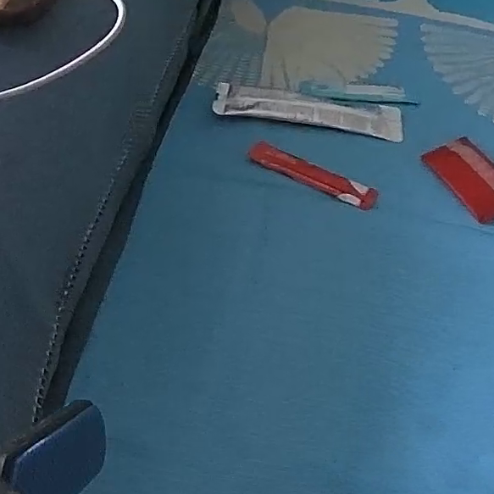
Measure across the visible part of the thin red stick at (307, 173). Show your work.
True size ≈ 11.1 cm
Edges: (250, 149), (374, 203)
Size in the image = √((374 − 250)² + (203 − 149)²) = 135 px
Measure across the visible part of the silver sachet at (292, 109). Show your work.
True size ≈ 16.9 cm
Edges: (215, 98), (402, 125)
Size in the image = √((402 − 215)² + (125 − 98)²) = 189 px
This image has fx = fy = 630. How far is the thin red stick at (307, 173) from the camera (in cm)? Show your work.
Distance from the camera = focal length × true size / size in the image = 630 × 11.1 / 135 = 51.8 cm
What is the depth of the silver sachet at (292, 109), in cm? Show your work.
Distance from the camera = focal length × true size / size in the image = 630 × 16.9 / 189 = 56.3 cm
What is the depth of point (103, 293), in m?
0.414
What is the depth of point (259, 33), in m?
0.620
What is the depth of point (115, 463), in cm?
34.5
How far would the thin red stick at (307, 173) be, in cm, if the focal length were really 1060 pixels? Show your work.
Distance from the camera = focal length × true size / size in the image = 1060 × 11.1 / 135 = 87.2 cm
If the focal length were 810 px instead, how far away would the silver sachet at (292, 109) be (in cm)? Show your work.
Distance from the camera = focal length × true size / size in the image = 810 × 16.9 / 189 = 72.4 cm
